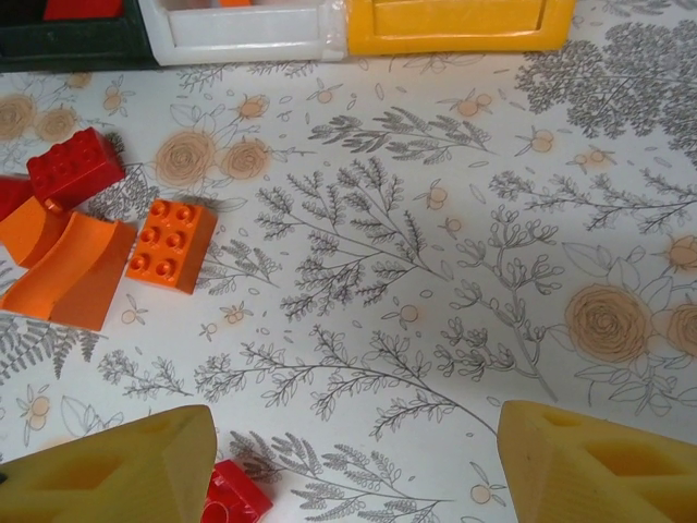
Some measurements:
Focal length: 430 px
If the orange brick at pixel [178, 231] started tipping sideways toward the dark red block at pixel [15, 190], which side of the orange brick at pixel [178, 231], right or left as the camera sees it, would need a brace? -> Left.
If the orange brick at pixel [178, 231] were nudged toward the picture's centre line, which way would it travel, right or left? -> Right.
